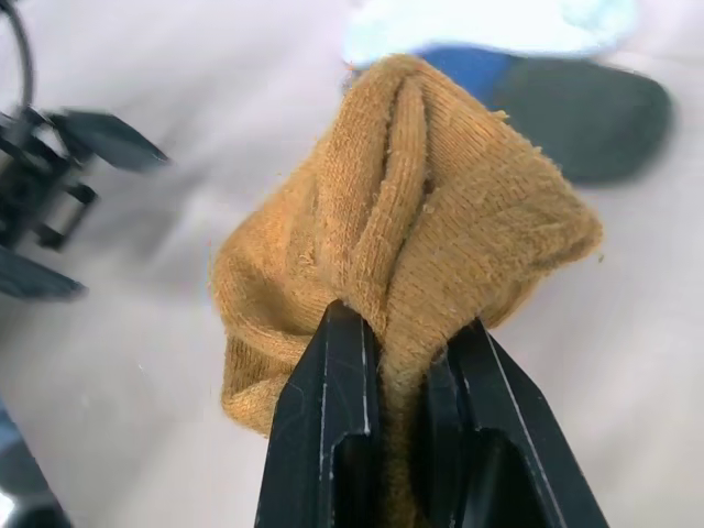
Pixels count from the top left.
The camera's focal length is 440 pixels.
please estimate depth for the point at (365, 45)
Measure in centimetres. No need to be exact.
29 centimetres
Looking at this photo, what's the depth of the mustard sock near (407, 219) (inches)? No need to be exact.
3 inches
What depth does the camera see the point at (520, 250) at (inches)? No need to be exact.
3 inches
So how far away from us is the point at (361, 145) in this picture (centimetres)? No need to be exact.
8 centimetres
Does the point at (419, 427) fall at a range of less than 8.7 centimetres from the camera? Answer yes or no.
Yes
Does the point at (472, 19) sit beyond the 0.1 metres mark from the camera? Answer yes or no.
Yes
